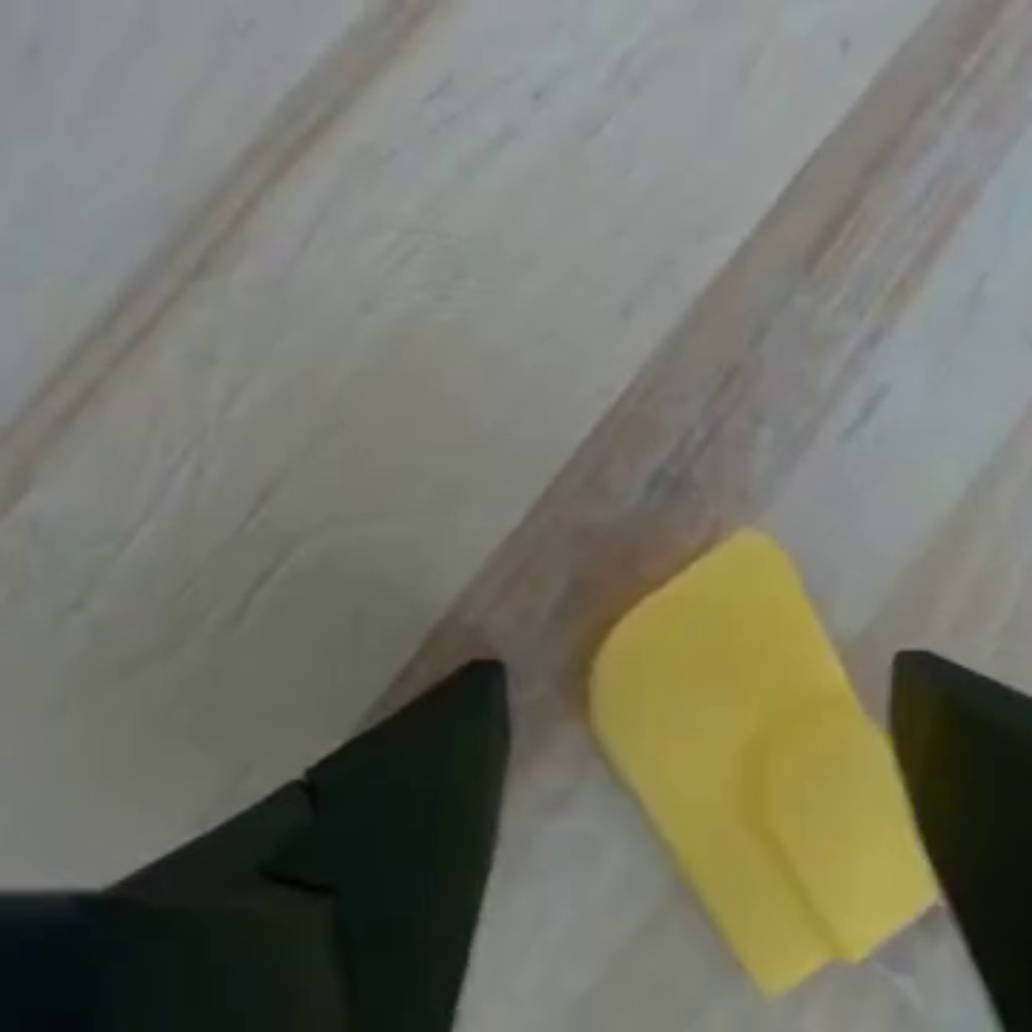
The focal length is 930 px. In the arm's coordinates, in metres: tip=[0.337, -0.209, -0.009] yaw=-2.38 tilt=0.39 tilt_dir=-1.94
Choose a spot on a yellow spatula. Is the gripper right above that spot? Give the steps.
Yellow spatula: pixel (761, 772)
Spot straight below the gripper: (686, 687)
Gap right in the picture: about 0.005 m
Gap up in the picture: about -0.009 m
Picture right, in the arm's axes = (cos(yaw), sin(yaw)) = (cos(-2.38), sin(-2.38)) = (-0.724, -0.690)
Picture up, in the arm's axes = (-sin(yaw), cos(yaw)) = (0.690, -0.724)
Move = gap right * picture right + gap up * picture up = 0.005 * (-0.724, -0.690) + (-0.009) * (0.690, -0.724) = (-0.010, 0.003) m
Target = tip + move = (0.337, -0.209) + (-0.010, 0.003) = (0.327, -0.206) m
Distance to move = sqrt((-0.010)^2 + 0.003^2) = 0.010 m
Lined up (within 0.02 m)? 0.010 < 0.02, so yes
